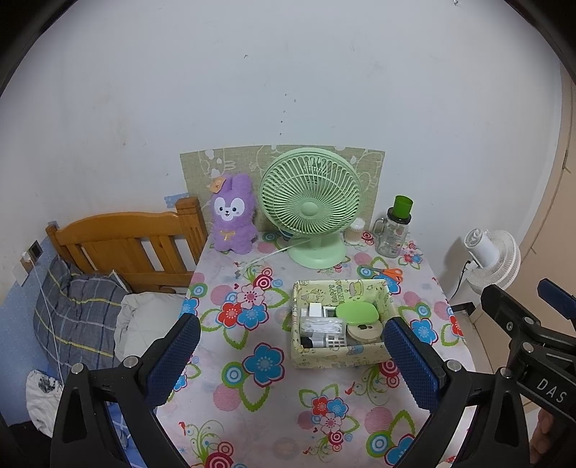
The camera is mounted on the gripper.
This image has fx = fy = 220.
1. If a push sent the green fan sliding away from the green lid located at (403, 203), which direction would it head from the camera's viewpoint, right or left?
left
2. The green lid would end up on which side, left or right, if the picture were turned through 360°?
right
